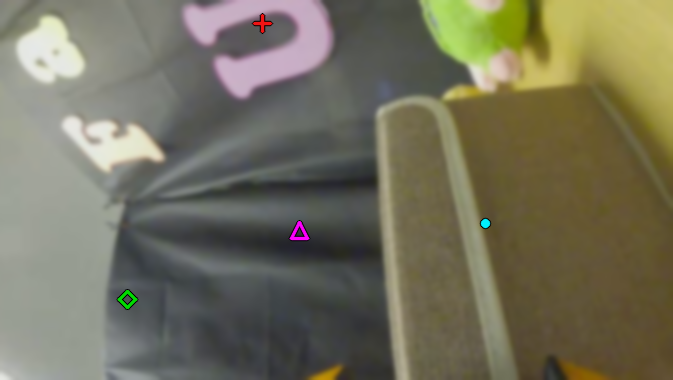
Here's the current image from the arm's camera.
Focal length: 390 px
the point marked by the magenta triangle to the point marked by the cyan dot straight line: 919 millimeters.
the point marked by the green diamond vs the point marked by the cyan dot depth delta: 945 millimeters.
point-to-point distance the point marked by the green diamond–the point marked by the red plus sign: 1018 millimeters.
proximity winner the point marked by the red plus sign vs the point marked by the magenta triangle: The point marked by the red plus sign.
